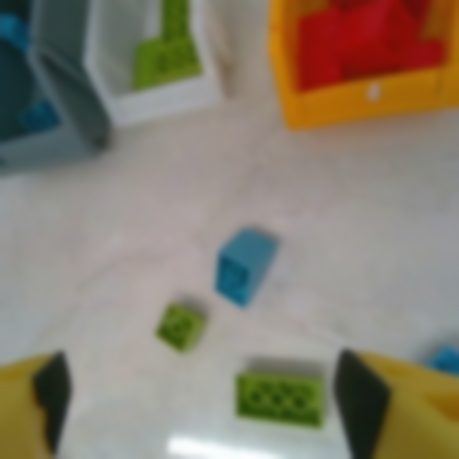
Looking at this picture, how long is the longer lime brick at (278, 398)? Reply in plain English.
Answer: Around 6.5 centimeters long.
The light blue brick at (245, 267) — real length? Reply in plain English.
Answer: I'd guess 6.3 centimeters.
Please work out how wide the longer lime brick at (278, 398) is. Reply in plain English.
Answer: Roughly 3.4 centimeters.
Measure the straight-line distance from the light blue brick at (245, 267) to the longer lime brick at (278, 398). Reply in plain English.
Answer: They're about 10.0 centimeters apart.
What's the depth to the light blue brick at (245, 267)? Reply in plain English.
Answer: Close to 28.5 centimeters.
